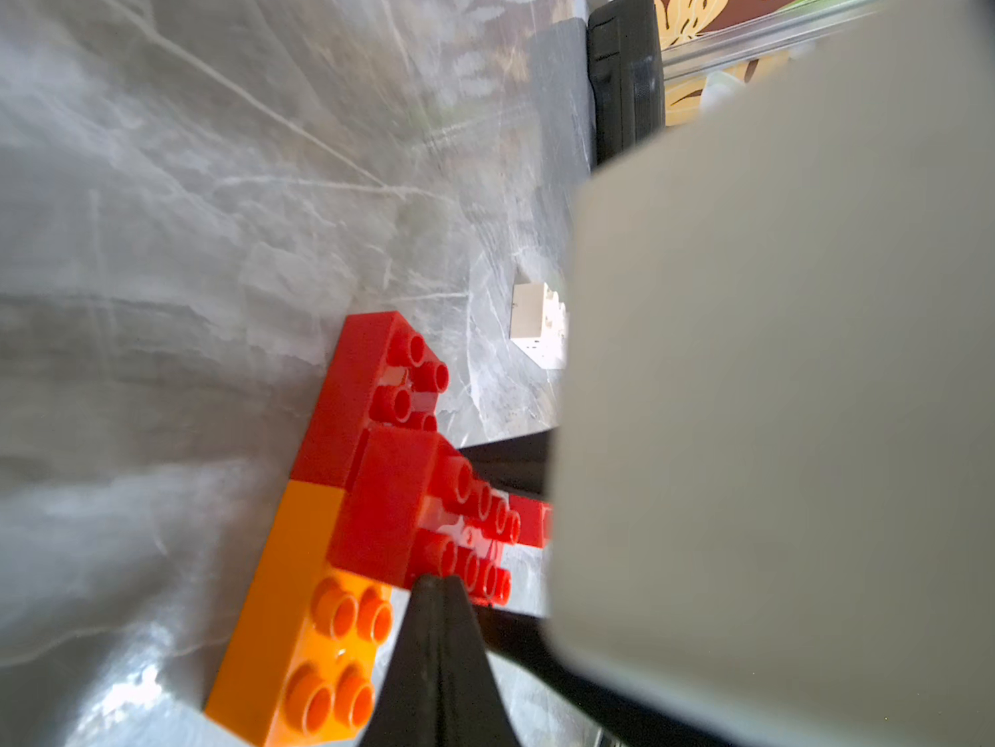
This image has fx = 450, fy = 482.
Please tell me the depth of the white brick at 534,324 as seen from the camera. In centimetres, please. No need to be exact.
25 cm
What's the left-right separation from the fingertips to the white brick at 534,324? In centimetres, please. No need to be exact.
right by 6 cm
